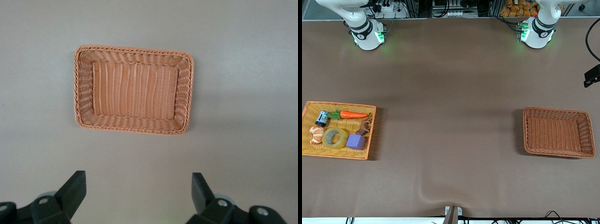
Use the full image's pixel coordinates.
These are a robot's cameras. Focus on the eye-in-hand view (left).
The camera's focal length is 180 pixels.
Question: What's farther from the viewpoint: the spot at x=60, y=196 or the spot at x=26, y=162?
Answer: The spot at x=26, y=162.

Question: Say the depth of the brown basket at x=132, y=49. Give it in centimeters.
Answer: 50.8 centimetres.

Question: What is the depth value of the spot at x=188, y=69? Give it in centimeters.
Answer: 51.6 centimetres.

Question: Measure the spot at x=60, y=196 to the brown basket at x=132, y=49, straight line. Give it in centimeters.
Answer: 45.9 centimetres.

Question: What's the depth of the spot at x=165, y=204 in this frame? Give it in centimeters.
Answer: 66.3 centimetres.

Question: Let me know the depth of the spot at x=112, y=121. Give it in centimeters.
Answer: 58.1 centimetres.

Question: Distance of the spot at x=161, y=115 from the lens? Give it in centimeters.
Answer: 59.7 centimetres.

